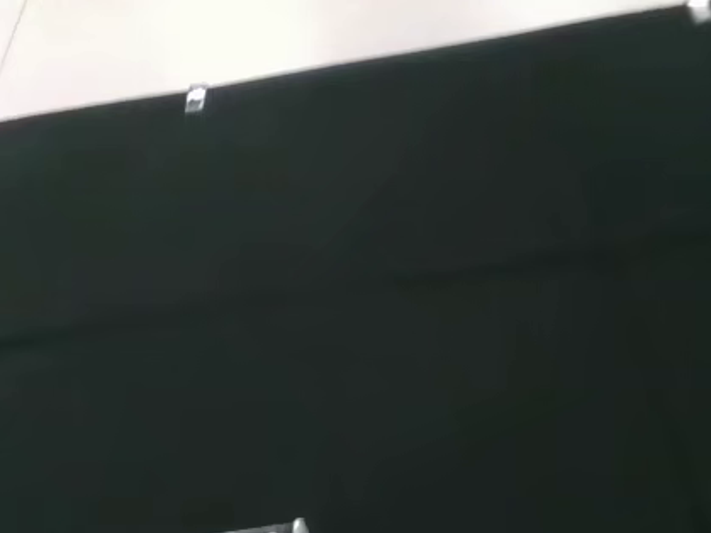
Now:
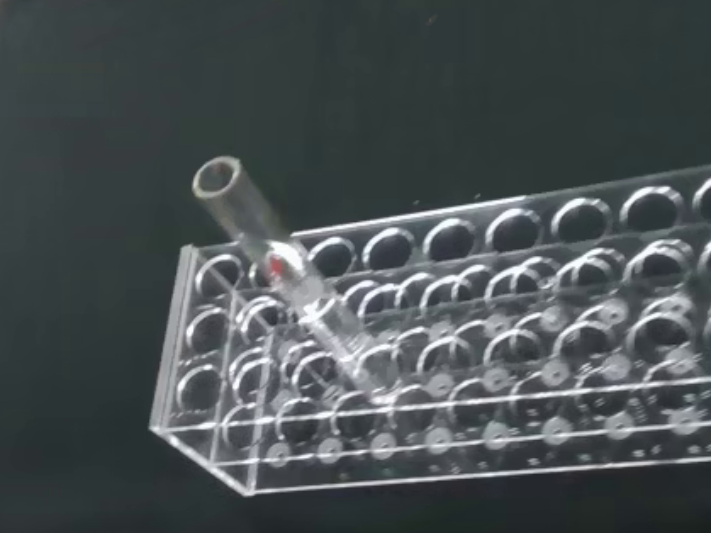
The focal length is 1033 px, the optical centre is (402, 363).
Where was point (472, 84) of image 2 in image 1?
[107, 463]
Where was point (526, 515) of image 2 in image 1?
out of view
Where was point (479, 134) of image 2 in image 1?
[107, 499]
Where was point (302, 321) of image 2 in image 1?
out of view
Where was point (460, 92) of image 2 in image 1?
[98, 469]
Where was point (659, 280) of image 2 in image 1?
out of view
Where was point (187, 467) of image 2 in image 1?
out of view
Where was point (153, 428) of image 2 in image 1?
out of view
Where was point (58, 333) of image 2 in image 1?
out of view
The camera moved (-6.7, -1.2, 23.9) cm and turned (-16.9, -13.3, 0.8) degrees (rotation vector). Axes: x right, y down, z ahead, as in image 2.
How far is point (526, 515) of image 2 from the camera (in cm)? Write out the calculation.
In image 1: out of view, so can't triangulate
Estimated depth ≈ 39.0 cm
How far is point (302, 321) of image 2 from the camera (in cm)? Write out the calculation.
In image 1: out of view, so can't triangulate
Estimated depth ≈ 37.0 cm
